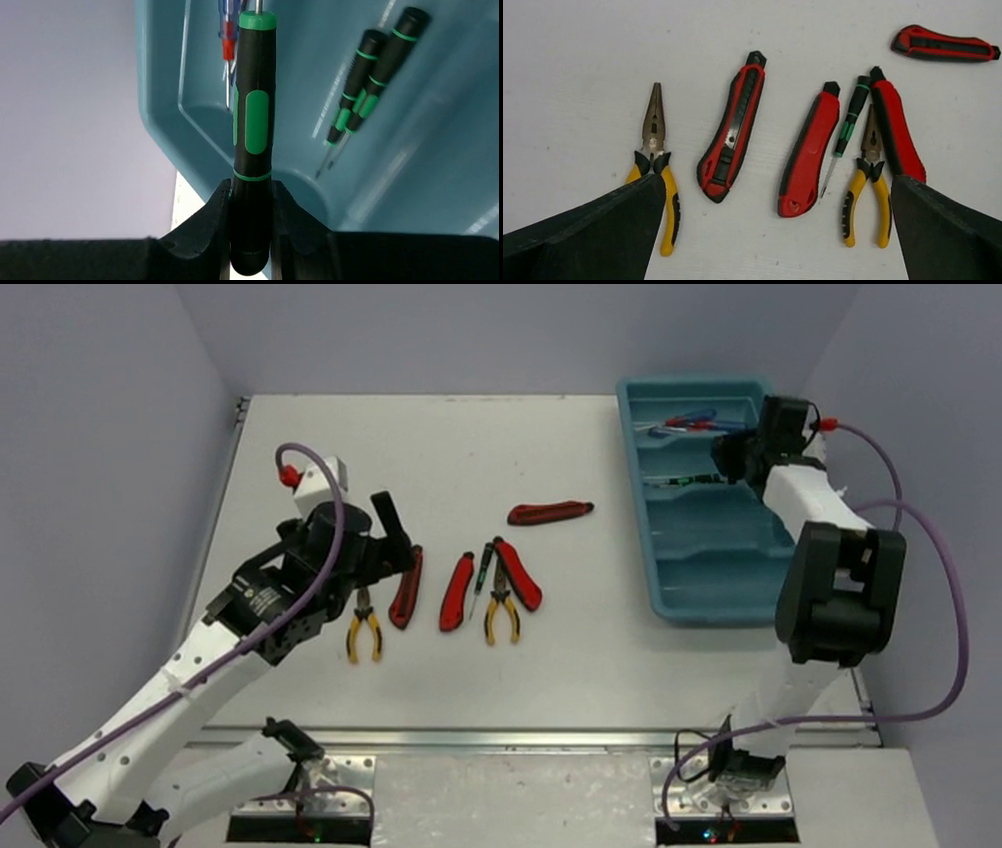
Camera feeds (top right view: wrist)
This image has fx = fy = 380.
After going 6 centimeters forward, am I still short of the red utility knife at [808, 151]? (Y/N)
Y
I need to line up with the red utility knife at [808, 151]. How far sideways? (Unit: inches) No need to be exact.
1 inch to the right
